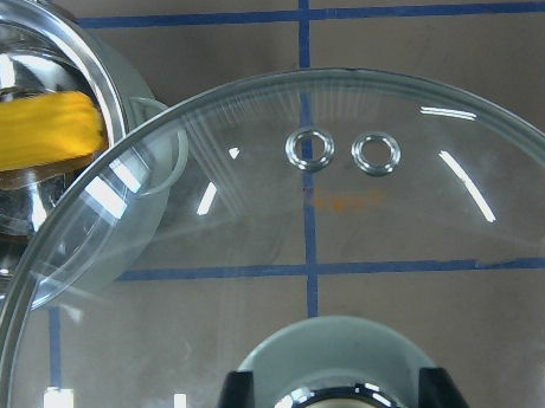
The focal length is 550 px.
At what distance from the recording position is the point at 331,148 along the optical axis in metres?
0.232

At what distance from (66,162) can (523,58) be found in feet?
1.373

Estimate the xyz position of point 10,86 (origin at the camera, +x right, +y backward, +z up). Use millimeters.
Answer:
(-221, -470, 99)

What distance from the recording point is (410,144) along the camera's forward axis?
8.76 inches

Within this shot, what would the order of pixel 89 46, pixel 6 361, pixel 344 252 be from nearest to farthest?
1. pixel 6 361
2. pixel 89 46
3. pixel 344 252

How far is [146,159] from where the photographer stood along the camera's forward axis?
0.715 ft

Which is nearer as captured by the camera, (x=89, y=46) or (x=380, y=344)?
(x=380, y=344)

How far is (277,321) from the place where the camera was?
1.586ft

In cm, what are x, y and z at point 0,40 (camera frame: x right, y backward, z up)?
(-21.0, -43.0, 12.6)

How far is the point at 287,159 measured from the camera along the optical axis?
0.776 ft

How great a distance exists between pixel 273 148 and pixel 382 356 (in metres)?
0.105

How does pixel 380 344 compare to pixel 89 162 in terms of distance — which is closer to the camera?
pixel 380 344

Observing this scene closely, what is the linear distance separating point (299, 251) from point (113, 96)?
20.8 cm

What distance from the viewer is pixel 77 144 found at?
0.430 meters

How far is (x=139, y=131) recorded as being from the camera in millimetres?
213

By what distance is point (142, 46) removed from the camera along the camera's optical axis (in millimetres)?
516

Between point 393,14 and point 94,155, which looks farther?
point 393,14

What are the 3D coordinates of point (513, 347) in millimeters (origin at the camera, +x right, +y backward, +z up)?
(223, -500, -133)

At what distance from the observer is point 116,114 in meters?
0.386

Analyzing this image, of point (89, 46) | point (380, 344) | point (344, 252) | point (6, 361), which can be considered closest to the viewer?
point (380, 344)

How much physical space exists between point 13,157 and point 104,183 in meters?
0.252

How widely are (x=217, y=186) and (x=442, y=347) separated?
13.75 inches

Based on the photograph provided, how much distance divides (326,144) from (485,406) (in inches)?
15.17
